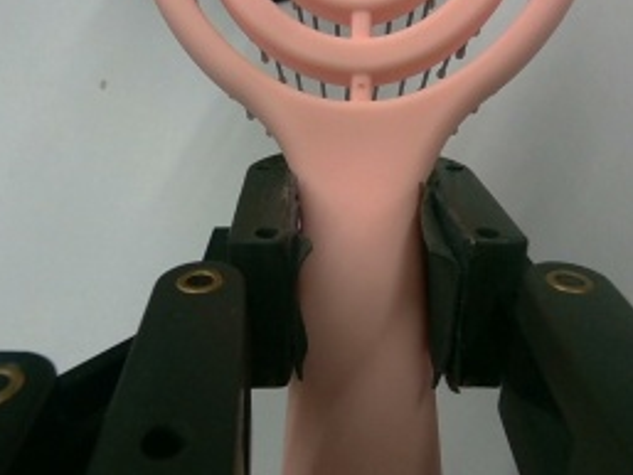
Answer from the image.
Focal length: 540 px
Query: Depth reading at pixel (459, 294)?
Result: Approximately 7 cm
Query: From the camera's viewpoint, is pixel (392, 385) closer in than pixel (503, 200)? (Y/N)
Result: Y
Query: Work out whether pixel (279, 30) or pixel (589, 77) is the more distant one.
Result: Pixel (589, 77)
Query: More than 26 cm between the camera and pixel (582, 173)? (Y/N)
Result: N
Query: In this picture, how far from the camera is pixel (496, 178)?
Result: Approximately 16 cm
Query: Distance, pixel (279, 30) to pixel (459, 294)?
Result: Approximately 5 cm
